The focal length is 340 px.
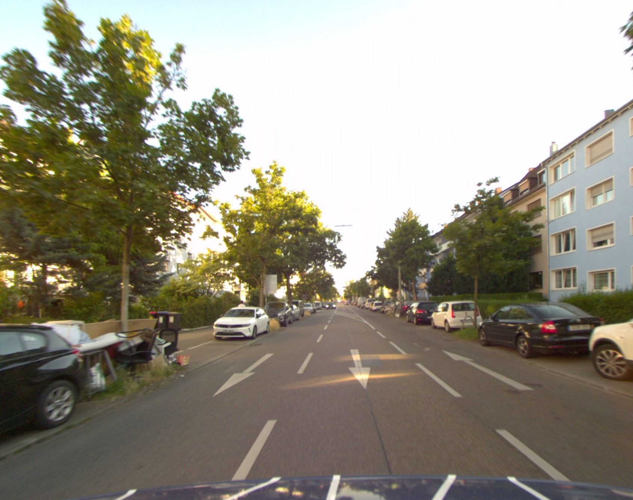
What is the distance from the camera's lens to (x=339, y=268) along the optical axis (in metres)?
33.9

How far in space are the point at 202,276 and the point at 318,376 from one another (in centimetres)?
2393

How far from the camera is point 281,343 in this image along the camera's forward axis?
46.0ft

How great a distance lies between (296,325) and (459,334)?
42.6 ft

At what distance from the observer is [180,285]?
95.8 feet

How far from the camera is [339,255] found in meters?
34.2

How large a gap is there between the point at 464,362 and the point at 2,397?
924cm

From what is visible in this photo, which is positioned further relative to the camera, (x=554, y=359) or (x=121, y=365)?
(x=554, y=359)

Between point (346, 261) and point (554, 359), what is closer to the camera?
point (554, 359)

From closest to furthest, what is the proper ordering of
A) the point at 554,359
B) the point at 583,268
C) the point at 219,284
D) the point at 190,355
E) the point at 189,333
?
1. the point at 554,359
2. the point at 190,355
3. the point at 189,333
4. the point at 583,268
5. the point at 219,284

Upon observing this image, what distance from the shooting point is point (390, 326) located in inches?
866

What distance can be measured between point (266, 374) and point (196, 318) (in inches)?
603

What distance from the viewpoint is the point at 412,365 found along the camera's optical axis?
27.7 feet

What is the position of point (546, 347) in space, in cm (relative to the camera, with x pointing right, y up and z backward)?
(544, -229, -746)

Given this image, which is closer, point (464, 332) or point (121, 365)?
point (121, 365)

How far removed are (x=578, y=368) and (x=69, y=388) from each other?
33.7ft

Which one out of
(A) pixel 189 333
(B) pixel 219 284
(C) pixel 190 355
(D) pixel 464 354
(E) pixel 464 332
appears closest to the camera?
(D) pixel 464 354

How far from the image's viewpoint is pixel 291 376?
745cm

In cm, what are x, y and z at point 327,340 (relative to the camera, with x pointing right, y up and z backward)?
(49, -386, -1405)

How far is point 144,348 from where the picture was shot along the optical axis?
698 cm

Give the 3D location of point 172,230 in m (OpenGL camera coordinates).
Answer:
(-3.36, 0.40, -8.45)

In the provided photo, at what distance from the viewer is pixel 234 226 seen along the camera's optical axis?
1916cm

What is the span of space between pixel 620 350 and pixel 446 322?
10.3 meters
